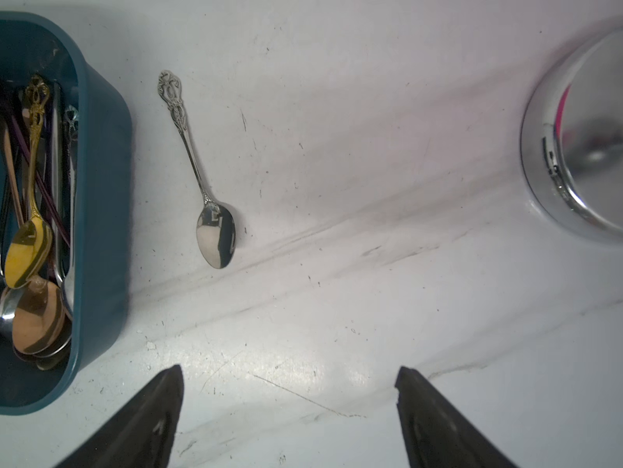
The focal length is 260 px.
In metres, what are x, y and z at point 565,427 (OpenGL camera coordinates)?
(0.200, -0.143, -0.227)

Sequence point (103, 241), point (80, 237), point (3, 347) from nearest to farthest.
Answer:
point (80, 237) → point (103, 241) → point (3, 347)

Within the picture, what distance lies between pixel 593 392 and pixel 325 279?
0.23 metres

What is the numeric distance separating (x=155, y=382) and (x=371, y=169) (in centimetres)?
19.5

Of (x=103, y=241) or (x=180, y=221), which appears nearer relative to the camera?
(x=103, y=241)

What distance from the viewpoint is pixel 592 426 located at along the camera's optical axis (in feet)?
0.74

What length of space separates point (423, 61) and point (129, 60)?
0.817 feet

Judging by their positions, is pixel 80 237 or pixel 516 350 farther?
pixel 516 350

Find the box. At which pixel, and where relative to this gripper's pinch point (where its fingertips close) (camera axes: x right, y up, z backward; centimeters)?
(103, 162), offset (-14.0, 9.8, -7.8)

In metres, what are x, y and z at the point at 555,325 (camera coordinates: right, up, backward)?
(0.191, -0.067, -0.225)

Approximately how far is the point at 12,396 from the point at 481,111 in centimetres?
40.0

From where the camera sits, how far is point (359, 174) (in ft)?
0.72

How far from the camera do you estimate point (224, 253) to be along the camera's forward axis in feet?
0.66

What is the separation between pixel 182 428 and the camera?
0.22m

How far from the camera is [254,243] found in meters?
0.22

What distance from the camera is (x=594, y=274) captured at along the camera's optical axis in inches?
8.86

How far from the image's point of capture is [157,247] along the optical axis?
0.22 m

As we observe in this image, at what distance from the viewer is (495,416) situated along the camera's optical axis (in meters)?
0.23

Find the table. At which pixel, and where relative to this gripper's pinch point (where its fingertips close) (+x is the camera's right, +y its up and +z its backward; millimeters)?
(370,323), offset (55, -19, -127)
